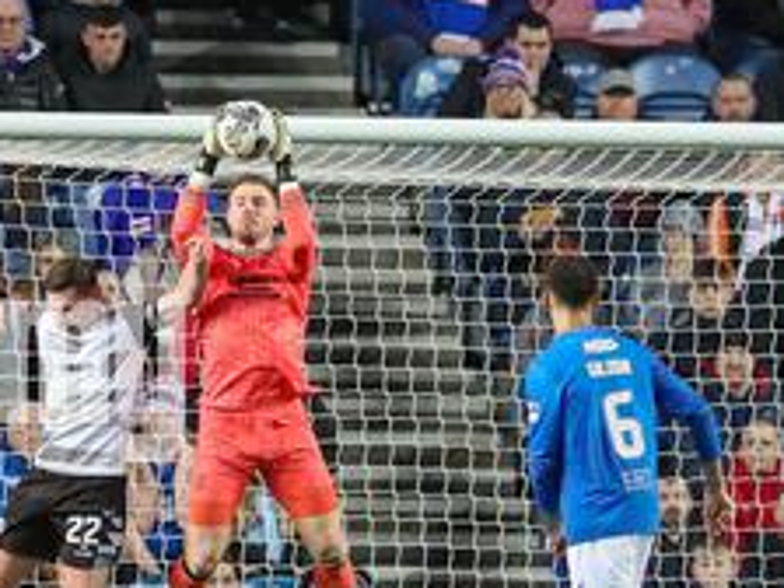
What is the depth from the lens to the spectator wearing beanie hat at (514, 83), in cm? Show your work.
Edge pixels: (509, 49), (509, 119)
Actual size across the view: about 34.5 cm
Size in the image = 119 - 49 = 70 px
Focal length: about 4430 px
Distance = focal length * actual size / size in the image = 4430 * 34.5 / 70 = 2183.4 cm
